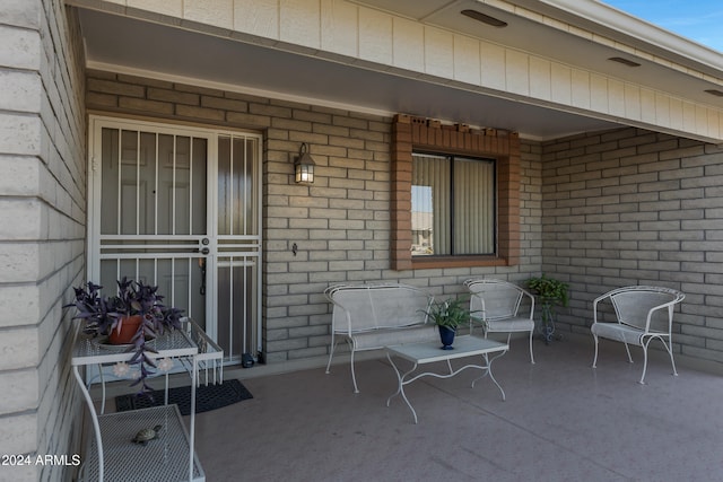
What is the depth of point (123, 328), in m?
1.850
